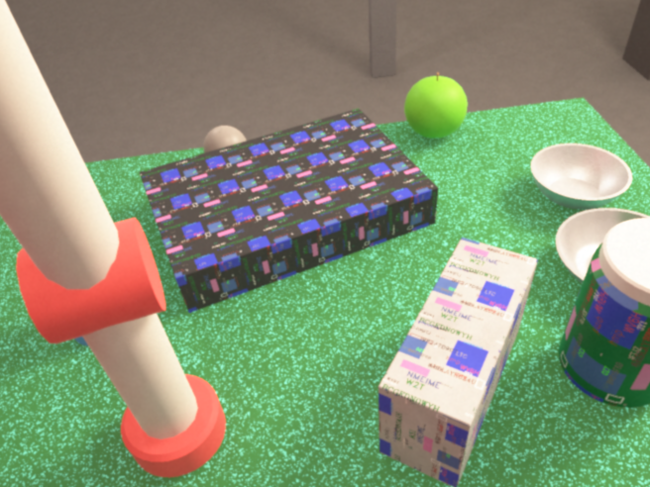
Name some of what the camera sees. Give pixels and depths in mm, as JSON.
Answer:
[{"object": "bowl", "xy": [580, 175], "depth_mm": 663}, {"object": "box", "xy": [453, 360], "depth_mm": 379}, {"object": "jar", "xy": [642, 310], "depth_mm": 370}]

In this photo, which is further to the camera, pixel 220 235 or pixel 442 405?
pixel 220 235

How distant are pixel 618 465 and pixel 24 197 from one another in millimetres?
438

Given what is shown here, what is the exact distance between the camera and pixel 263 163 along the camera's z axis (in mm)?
652

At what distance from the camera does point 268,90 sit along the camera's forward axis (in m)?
2.64

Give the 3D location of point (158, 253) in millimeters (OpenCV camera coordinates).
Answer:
(-189, 12, 630)

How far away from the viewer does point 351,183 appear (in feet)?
2.00

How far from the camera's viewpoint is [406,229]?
2.018 feet

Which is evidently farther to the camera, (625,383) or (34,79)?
(625,383)

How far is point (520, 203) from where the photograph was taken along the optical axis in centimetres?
64.5

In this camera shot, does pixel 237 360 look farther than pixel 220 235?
No

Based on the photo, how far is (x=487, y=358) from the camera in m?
0.38

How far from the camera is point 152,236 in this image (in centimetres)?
65.3

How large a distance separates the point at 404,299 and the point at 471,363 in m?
0.18

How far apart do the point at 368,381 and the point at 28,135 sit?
1.115 ft

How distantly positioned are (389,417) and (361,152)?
0.35 meters

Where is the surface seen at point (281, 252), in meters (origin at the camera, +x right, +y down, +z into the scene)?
(-0.044, 0.010, 0.560)

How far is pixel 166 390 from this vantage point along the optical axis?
0.39 m
